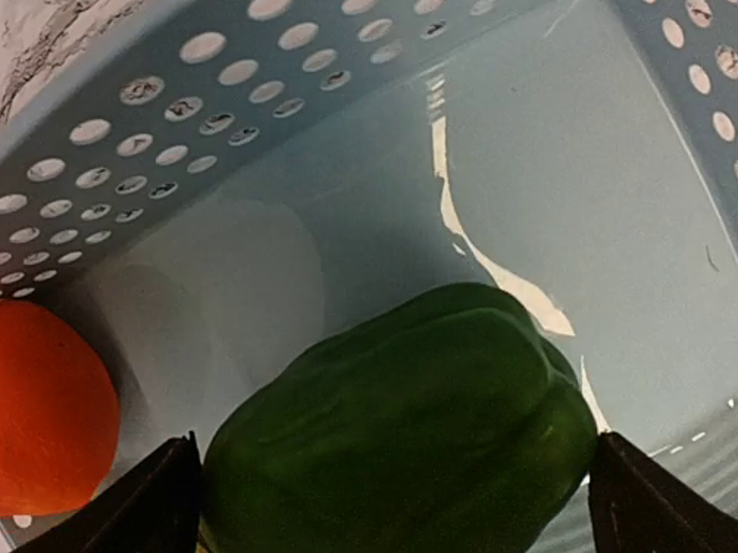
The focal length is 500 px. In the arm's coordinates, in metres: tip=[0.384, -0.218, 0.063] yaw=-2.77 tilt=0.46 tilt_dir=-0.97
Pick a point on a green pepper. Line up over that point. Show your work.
Green pepper: at (432, 430)
Going straight down, the gripper lands at: (393, 469)
Error right in the image ≈ 0.009 m
Error up in the image ≈ 0.014 m
Image right, in the arm's axes = (cos(yaw), sin(yaw)) = (cos(-2.77), sin(-2.77)) = (-0.932, -0.363)
Image up, in the arm's axes = (-sin(yaw), cos(yaw)) = (0.363, -0.932)
Move = error right × image right + error up × image up = 0.009 × (-0.932, -0.363) + 0.014 × (0.363, -0.932) = (-0.003, -0.016) m
Target = tip + move = (0.384, -0.218) + (-0.003, -0.016) = (0.381, -0.234) m
Length of the move = √((-0.003)² + (-0.016)²) = 0.016 m
Lined up before moving (within 0.02 m)? 0.016 < 0.02, so yes
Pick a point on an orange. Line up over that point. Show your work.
Orange: at (15, 414)
Going straight down, the gripper lands at: (393, 469)
Error right in the image ≈ -0.104 m
Error up in the image ≈ 0.001 m
Image right, in the arm's axes = (cos(yaw), sin(yaw)) = (cos(-2.77), sin(-2.77)) = (-0.932, -0.363)
Image up, in the arm's axes = (-sin(yaw), cos(yaw)) = (0.363, -0.932)
Move = error right × image right + error up × image up = -0.104 × (-0.932, -0.363) + 0.001 × (0.363, -0.932) = (0.097, 0.037) m
Target = tip + move = (0.384, -0.218) + (0.097, 0.037) = (0.481, -0.181) m
Length of the move = √(0.097² + 0.037²) = 0.104 m
Lined up before moving (within 0.02 m)? 0.104 ≥ 0.02, so no
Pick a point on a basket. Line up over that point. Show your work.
Basket: at (512, 68)
Going straight down, the gripper lands at: (393, 469)
Error right in the image ≈ 0.031 m
Error up in the image ≈ 0.097 m
Image right, in the arm's axes = (cos(yaw), sin(yaw)) = (cos(-2.77), sin(-2.77)) = (-0.932, -0.363)
Image up, in the arm's axes = (-sin(yaw), cos(yaw)) = (0.363, -0.932)
Move = error right × image right + error up × image up = 0.031 × (-0.932, -0.363) + 0.097 × (0.363, -0.932) = (0.006, -0.102) m
Target = tip + move = (0.384, -0.218) + (0.006, -0.102) = (0.390, -0.320) m
Length of the move = √(0.006² + (-0.102)²) = 0.102 m
Lined up before moving (within 0.02 m)? 0.102 ≥ 0.02, so no
